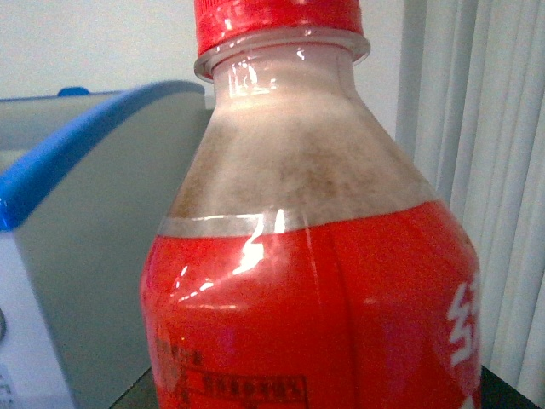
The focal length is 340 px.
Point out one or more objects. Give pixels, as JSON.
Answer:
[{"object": "drink", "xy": [315, 281]}]

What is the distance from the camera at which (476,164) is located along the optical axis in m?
0.528

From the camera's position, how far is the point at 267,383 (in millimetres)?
62
